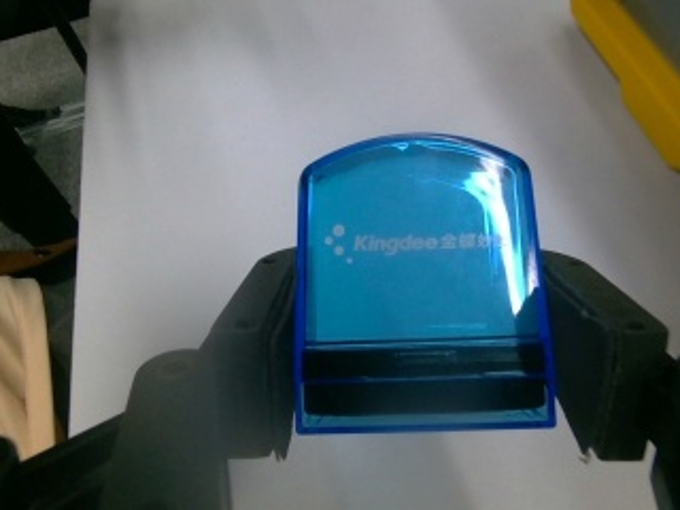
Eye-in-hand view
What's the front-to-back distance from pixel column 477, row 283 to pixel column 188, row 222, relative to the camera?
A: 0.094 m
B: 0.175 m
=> B: 0.175 m
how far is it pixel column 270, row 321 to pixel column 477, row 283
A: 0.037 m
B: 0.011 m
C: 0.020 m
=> A: 0.037 m
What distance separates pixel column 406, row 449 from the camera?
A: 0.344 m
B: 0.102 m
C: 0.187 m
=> C: 0.187 m
